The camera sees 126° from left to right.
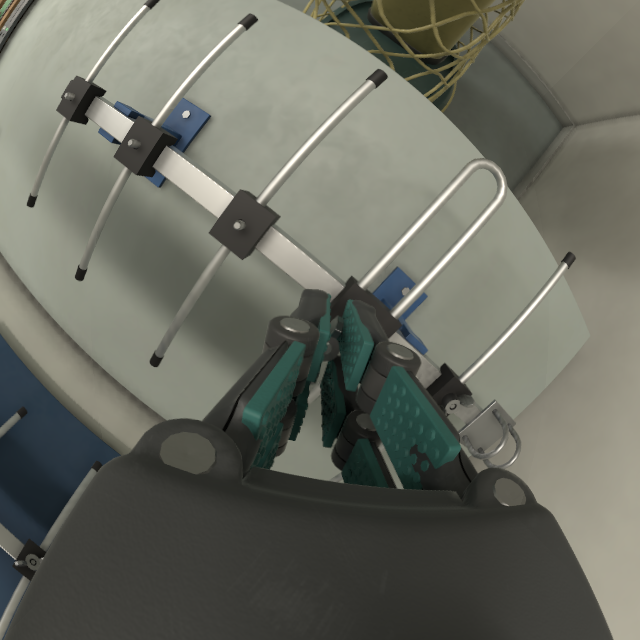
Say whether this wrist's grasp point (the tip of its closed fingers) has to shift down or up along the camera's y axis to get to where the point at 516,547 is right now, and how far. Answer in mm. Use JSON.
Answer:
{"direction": "down", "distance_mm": 16}

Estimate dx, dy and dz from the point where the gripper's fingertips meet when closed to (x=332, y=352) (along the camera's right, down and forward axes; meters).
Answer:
(0.004, -0.002, 0.011)

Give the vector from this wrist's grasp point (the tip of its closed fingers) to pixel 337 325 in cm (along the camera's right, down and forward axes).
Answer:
(0.5, -1.5, -0.3)

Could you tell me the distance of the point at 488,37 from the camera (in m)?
0.314

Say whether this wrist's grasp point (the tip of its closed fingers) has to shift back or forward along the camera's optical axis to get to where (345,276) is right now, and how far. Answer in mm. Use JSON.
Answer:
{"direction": "forward", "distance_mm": 185}

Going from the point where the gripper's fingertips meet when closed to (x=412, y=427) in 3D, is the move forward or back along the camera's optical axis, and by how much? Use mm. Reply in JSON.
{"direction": "back", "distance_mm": 61}

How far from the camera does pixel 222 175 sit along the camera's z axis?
0.274m

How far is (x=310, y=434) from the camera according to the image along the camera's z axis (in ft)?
1.291

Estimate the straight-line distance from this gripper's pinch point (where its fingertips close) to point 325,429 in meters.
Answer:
0.031

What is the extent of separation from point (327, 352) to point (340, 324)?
0.021 metres

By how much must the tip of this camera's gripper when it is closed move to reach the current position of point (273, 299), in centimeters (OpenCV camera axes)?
(-5.5, -4.0, 19.5)

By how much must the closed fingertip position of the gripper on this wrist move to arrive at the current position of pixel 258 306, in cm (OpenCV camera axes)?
(-7.2, -3.3, 19.8)

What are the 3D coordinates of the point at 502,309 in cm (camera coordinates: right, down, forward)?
(23.4, -1.3, 32.3)

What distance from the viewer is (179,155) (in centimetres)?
17.0

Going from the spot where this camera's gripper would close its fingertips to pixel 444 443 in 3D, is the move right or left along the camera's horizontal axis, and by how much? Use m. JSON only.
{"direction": "right", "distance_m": 0.024}

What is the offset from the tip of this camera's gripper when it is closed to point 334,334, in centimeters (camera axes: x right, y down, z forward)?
(0.4, -1.1, -0.2)

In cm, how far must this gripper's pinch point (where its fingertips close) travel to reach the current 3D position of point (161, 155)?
18.8

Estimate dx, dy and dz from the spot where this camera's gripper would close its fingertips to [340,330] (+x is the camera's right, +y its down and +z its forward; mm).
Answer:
(6, -13, -3)
